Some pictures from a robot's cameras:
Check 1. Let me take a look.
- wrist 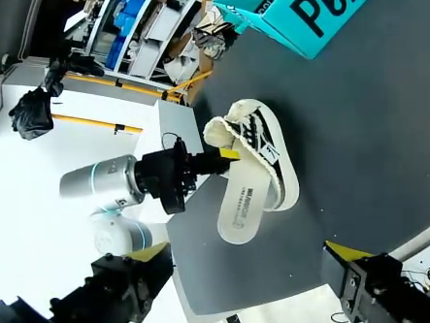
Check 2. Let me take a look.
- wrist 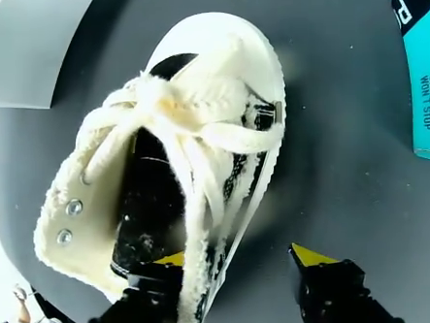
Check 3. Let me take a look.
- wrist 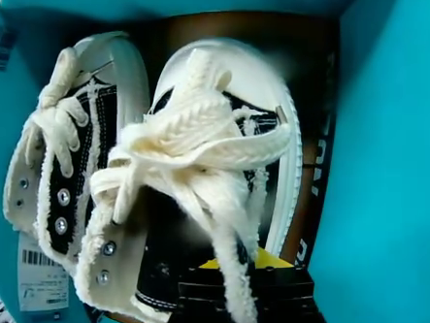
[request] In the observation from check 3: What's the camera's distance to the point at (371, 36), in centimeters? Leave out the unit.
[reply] 7.4
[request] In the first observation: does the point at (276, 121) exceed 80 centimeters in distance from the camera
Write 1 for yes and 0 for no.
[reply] 0
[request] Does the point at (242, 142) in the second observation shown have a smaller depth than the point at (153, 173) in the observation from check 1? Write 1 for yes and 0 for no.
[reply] 1
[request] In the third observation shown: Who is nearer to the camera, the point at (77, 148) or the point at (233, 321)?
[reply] point at (233, 321)
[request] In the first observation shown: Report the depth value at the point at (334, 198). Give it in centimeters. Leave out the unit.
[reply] 28.4
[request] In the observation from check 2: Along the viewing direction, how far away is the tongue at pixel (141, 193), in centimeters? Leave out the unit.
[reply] 9.0
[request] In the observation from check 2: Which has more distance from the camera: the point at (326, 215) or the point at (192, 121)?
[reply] point at (326, 215)
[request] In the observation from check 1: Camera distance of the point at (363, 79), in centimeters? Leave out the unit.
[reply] 25.6
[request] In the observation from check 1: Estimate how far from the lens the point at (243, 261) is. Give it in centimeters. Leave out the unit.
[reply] 43.2
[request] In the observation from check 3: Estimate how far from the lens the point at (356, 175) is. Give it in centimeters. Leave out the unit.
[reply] 9.2
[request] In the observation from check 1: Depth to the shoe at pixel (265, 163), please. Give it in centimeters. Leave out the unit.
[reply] 33.1
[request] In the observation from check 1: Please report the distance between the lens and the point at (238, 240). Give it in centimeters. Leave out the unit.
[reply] 29.7
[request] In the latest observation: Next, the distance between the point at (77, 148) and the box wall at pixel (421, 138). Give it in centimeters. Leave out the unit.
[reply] 18.5
